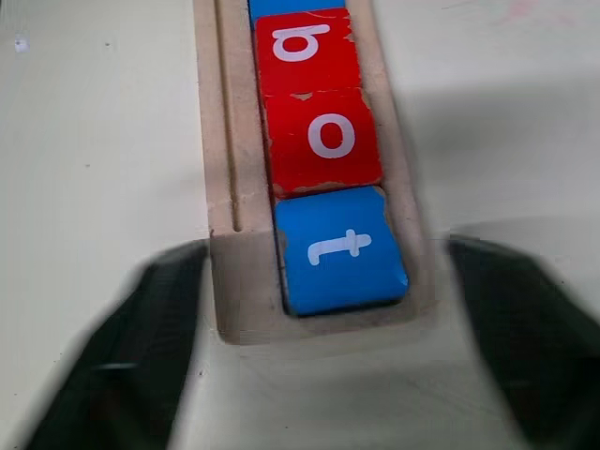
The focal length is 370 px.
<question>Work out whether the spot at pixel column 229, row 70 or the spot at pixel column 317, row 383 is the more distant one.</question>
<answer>It would be the spot at pixel column 229, row 70.</answer>
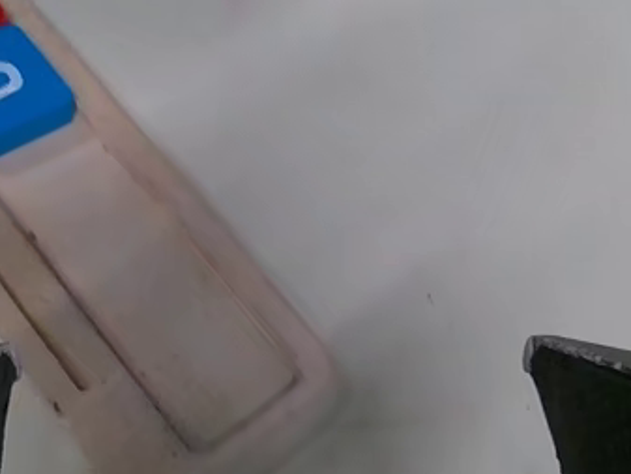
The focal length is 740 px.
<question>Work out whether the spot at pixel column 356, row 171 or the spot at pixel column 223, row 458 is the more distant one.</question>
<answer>It would be the spot at pixel column 356, row 171.</answer>
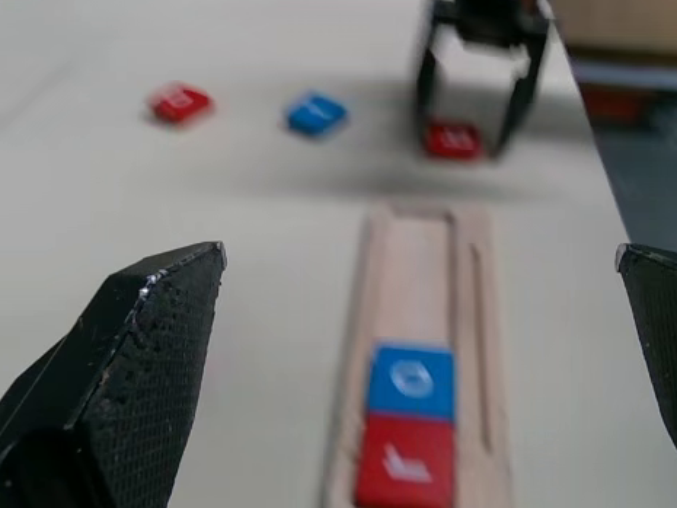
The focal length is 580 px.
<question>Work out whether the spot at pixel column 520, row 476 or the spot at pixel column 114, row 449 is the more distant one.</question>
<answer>It would be the spot at pixel column 520, row 476.</answer>
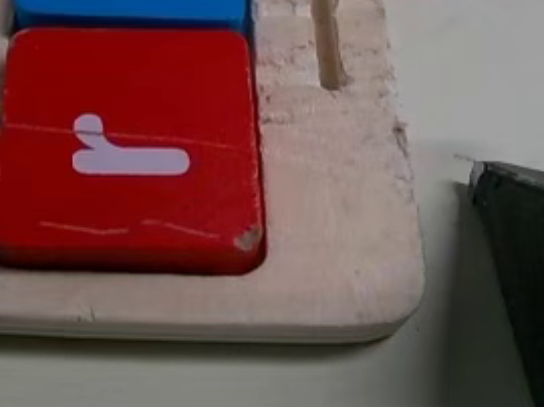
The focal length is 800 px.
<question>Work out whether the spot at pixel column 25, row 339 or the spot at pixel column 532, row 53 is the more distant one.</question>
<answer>It would be the spot at pixel column 532, row 53.</answer>
